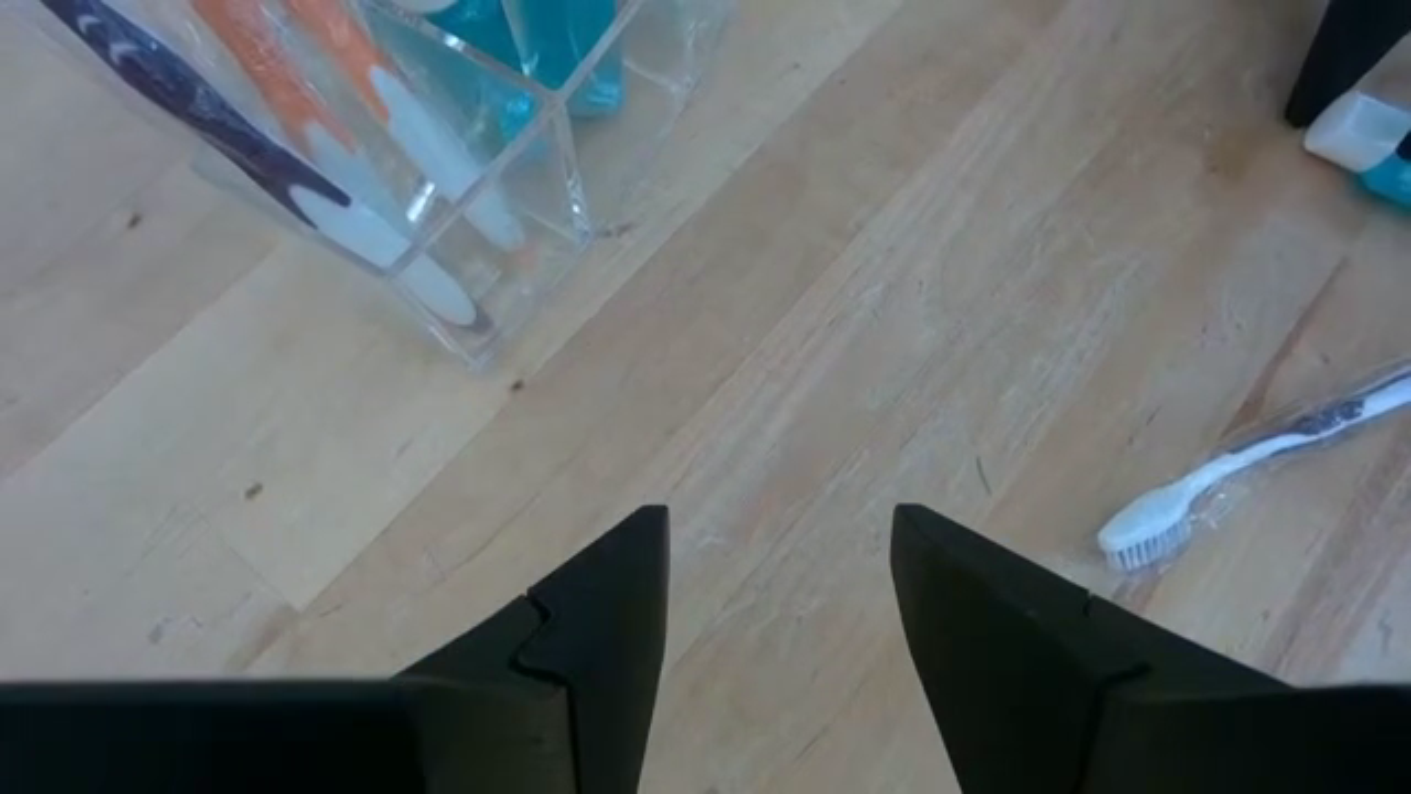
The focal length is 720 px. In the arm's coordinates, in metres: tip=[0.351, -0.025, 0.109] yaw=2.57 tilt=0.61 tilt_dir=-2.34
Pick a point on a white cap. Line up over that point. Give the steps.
White cap: pixel (1354, 135)
Spot straight below the gripper: (696, 556)
Gap right in the image ≈ 0.240 m
Gap up in the image ≈ 0.148 m
Image right, in the arm's axes = (cos(yaw), sin(yaw)) = (cos(2.57), sin(2.57)) = (-0.841, 0.541)
Image up, in the arm's axes = (-sin(yaw), cos(yaw)) = (-0.541, -0.841)
Move = gap right × image right + gap up × image up = 0.240 × (-0.841, 0.541) + 0.148 × (-0.541, -0.841) = (-0.282, 0.005) m
Target = tip + move = (0.351, -0.025) + (-0.282, 0.005) = (0.069, -0.020) m
Distance to move = √((-0.282)² + 0.005²) = 0.282 m
Lined up already (within 0.02 m)? 0.282 ≥ 0.02, so no
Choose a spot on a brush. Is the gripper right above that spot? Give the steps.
Brush: pixel (1143, 537)
Spot straight below the gripper: (696, 556)
Gap right in the image ≈ 0.138 m
Gap up in the image ≈ 0.005 m
Image right, in the arm's axes = (cos(yaw), sin(yaw)) = (cos(2.57), sin(2.57)) = (-0.841, 0.541)
Image up, in the arm's axes = (-sin(yaw), cos(yaw)) = (-0.541, -0.841)
Move = gap right × image right + gap up × image up = 0.138 × (-0.841, 0.541) + 0.005 × (-0.541, -0.841) = (-0.119, 0.070) m
Target = tip + move = (0.351, -0.025) + (-0.119, 0.070) = (0.232, 0.045) m
Distance to move = √((-0.119)² + 0.070²) = 0.138 m
Lined up (within 0.02 m)? 0.138 ≥ 0.02, so no
